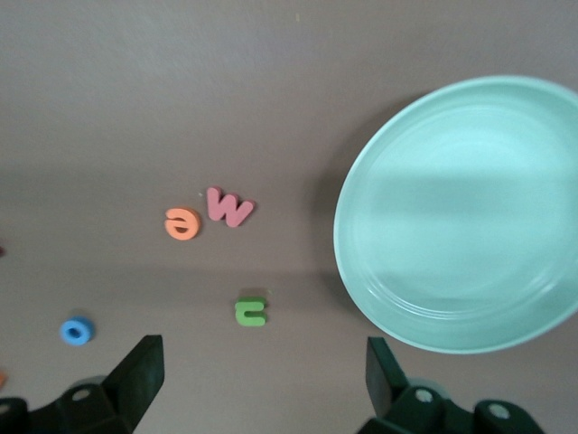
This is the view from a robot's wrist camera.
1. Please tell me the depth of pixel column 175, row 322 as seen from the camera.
30.5 cm
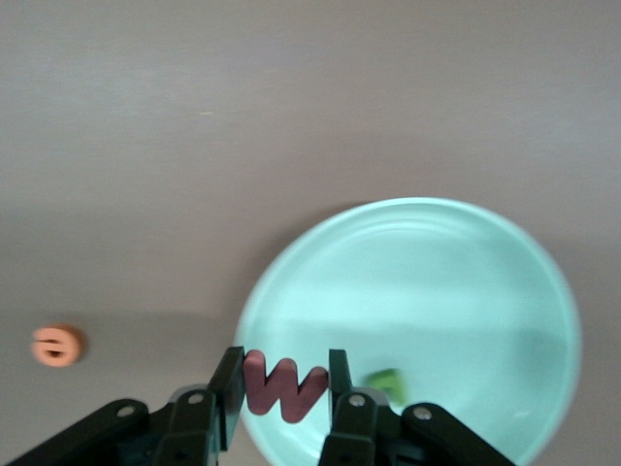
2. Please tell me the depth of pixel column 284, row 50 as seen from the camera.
21.1 cm
